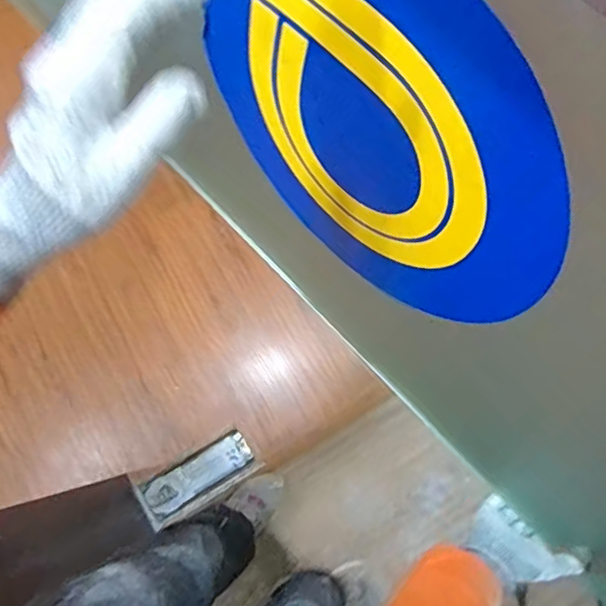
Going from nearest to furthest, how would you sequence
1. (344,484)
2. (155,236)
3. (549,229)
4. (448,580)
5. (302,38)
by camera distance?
1. (549,229)
2. (302,38)
3. (448,580)
4. (344,484)
5. (155,236)

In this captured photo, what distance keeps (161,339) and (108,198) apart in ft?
4.186

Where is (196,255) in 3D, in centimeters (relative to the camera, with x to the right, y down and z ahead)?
(-27.4, -12.4, 153.9)

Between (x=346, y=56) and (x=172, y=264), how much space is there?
1171 millimetres

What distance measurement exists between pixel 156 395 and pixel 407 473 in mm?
659

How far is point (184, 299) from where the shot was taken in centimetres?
155.4

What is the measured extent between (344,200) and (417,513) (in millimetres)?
1031

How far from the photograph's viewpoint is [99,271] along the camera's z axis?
1.552m

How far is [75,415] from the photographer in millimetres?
1535

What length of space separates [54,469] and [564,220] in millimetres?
1445

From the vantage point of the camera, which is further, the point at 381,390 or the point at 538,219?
the point at 381,390

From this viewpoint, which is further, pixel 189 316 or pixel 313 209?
pixel 189 316

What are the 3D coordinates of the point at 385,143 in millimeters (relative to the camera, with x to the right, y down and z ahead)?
(67, -129, 483)

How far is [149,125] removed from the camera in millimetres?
304

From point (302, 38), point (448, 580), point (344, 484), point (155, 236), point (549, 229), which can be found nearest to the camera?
point (549, 229)

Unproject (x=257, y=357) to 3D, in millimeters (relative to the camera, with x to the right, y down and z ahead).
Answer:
(-115, 138, 1516)

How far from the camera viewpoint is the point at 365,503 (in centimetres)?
138.6

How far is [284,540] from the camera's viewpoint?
4.568 feet

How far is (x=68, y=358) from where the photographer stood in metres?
1.553

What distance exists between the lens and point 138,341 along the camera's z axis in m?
1.561

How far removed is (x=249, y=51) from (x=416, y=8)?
7.28 inches

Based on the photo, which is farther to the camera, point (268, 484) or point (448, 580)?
point (268, 484)

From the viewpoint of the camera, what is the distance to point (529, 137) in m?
0.379
